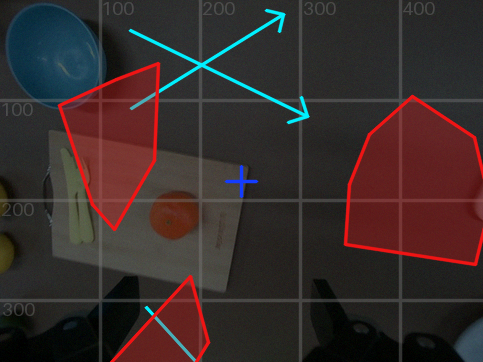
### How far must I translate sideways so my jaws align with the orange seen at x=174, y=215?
Left: 93 mm.

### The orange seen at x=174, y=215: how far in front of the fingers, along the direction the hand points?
271 mm.

